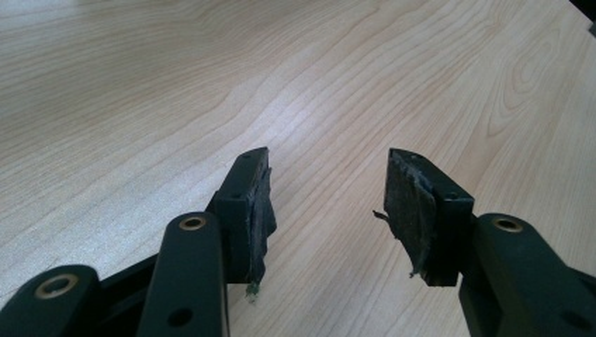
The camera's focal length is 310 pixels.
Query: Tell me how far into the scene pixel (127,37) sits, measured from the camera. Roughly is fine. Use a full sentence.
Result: Relative to the camera, pixel (127,37) sits at a depth of 15cm.
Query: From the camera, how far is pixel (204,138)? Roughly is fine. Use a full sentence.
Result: Seen from the camera, pixel (204,138) lies at a depth of 14cm.
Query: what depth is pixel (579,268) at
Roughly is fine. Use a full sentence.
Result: The camera sees pixel (579,268) at a depth of 20cm.
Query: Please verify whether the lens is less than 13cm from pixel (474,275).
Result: yes
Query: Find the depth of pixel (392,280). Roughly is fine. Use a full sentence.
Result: The photo places pixel (392,280) at a depth of 15cm.
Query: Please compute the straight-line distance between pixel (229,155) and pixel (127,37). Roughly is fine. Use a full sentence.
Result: Pixel (229,155) and pixel (127,37) sit about 8cm from each other.
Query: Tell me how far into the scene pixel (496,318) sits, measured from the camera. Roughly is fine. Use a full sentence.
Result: Along the camera's viewing axis, pixel (496,318) is 6cm out.
